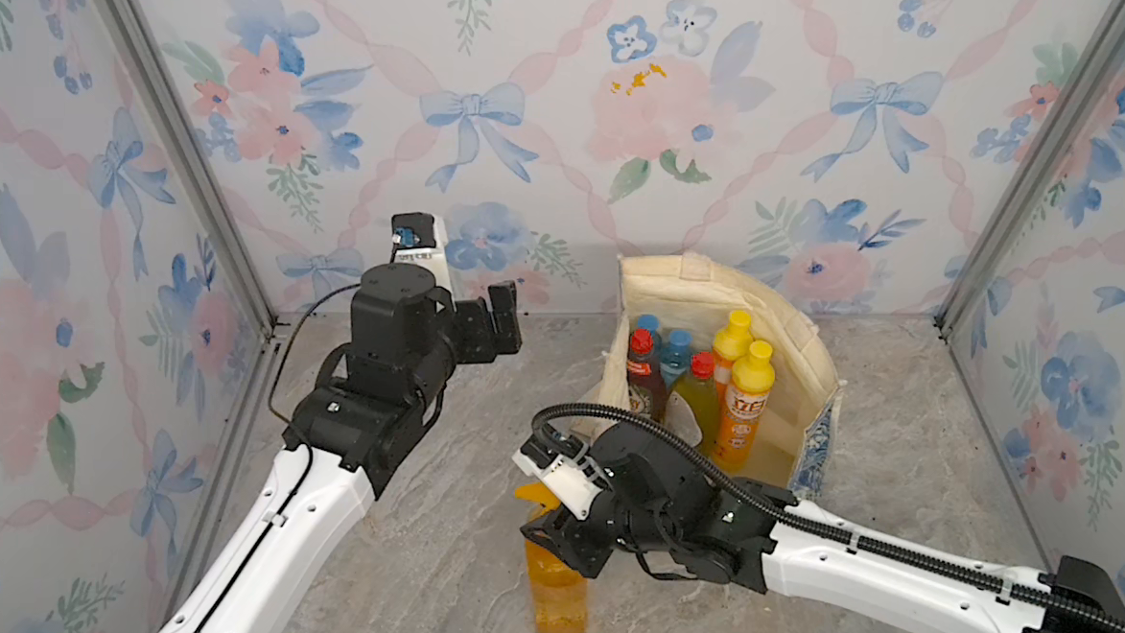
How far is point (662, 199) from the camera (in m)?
1.094
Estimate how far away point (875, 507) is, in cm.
100.7
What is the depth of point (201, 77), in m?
0.939
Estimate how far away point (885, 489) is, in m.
1.025
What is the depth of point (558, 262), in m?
1.192
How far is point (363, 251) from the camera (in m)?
1.171
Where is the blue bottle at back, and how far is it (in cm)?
(673, 356), 100.7 cm
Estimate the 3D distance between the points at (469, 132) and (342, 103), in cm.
17.4
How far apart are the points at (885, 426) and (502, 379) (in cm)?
60.2
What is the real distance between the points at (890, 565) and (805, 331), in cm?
39.2
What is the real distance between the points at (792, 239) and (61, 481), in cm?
104.2
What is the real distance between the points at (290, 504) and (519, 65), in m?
0.696
